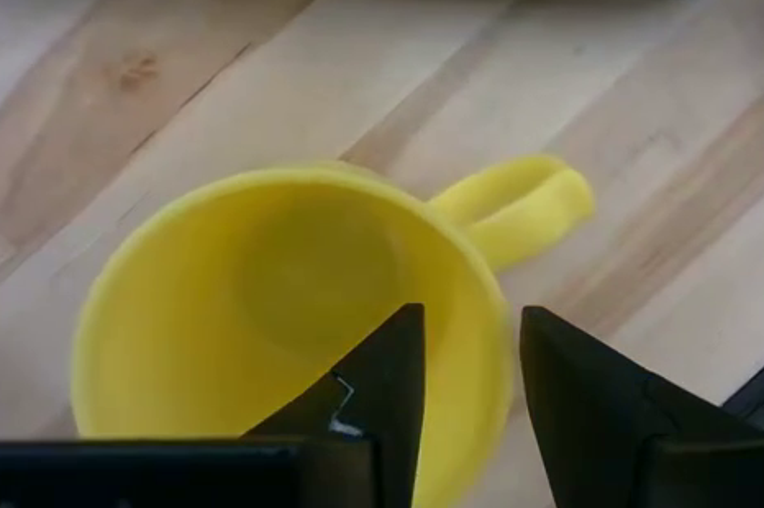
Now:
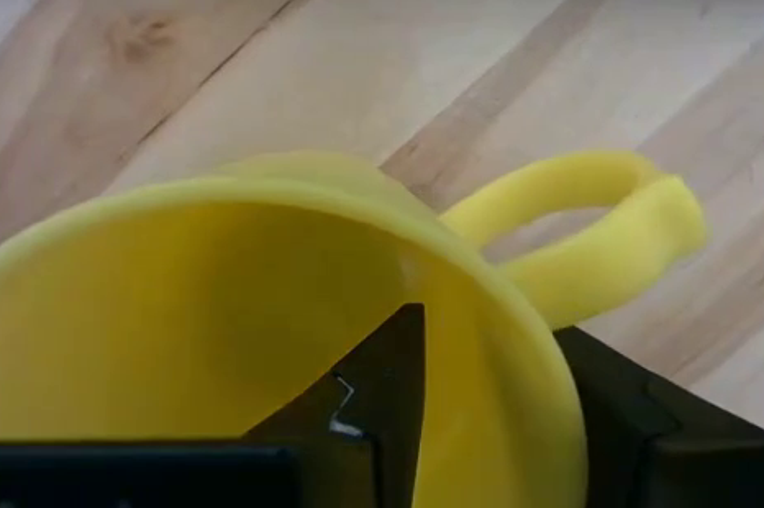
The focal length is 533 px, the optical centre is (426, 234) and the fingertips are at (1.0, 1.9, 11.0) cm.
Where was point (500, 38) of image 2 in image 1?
[417, 71]
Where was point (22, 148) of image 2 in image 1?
[37, 156]
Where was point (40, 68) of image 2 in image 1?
[53, 95]
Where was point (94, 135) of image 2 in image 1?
[96, 146]
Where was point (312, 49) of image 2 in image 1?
[268, 81]
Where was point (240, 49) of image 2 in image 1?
[211, 80]
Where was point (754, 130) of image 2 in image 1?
[627, 142]
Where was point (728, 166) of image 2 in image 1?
[607, 171]
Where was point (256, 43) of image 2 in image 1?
[224, 75]
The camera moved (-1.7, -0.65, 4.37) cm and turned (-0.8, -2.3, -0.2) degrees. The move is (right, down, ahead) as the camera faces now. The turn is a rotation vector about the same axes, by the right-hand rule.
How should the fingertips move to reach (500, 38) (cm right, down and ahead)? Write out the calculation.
Same point in image 1: (417, 71)
Lens distortion: small
Corrected for the turn = (417, 71) rotated by (0.8, 2.3, 0.2) degrees = (439, 63)
Disparity in x = 439 - 500 = -61 px
Pixels from centre = 439 - 426 = 13 px
Depth = (focal length × move right - pixels from centre × move ahead) / disparity = (533 × (-1.7) - 13 × 4.37) / (-61) = (-906.1 - 56.81) / (-61) = -962.91 / (-61) = 15.8 cm
Right of the camera = (x - centre x) × depth / focal length = (500 - 426) × 15.8 / 533 = 2.2 cm
Down from the camera = (y - centre y) × depth / focal length = (38 - 234) × 15.8 / 533 = -5.8 cm
From the fingertips = (right, down, depth) - fingertips = (2.2, -5.8, 15.8) - (1.0, 1.9, 11.0) = (1.2, -7.7, 4.8) cm
Between the fingers? no
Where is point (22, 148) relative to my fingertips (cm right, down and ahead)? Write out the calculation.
Same point in image 1: (37, 156)
Lens distortion: small
Corrected for the turn = (37, 156) rotated by (0.8, 2.3, 0.2) degrees = (68, 149)
Disparity in x = 68 - 22 = 46 px
Pixels from centre = 68 - 426 = -358 px
Depth = (focal length × move right - pixels from centre × move ahead) / disparity = (533 × (-1.7) - (-358) × 4.37) / 46 = (-906.1 - (-1564.46)) / 46 = 658.36 / 46 = 14.3 cm
Right of the camera = (x - centre x) × depth / focal length = (22 - 426) × 14.3 / 533 = -10.8 cm
Down from the camera = (y - centre y) × depth / focal length = (148 - 234) × 14.3 / 533 = -2.3 cm
From the fingertips = (right, down, depth) - fingertips = (-10.8, -2.3, 14.3) - (1.0, 1.9, 11.0) = (-11.8, -4.2, 3.3) cm
Between the fingers? no
